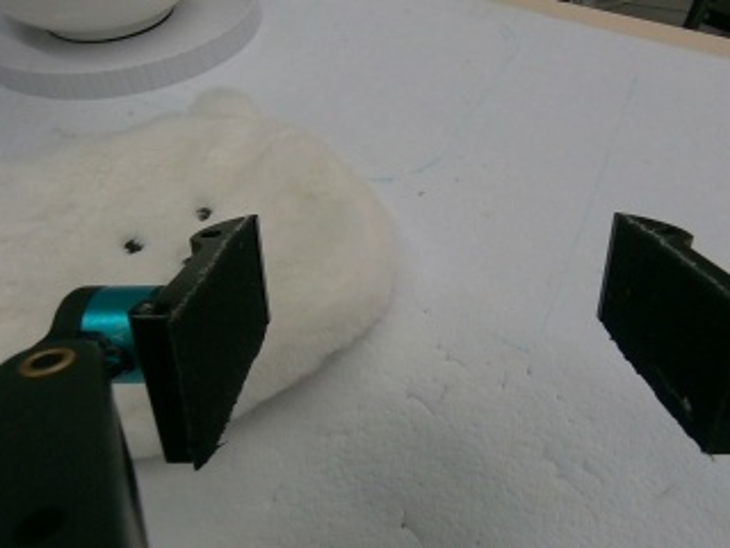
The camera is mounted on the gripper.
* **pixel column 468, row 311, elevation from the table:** 0.0 centimetres.
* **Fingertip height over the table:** 5.8 centimetres.
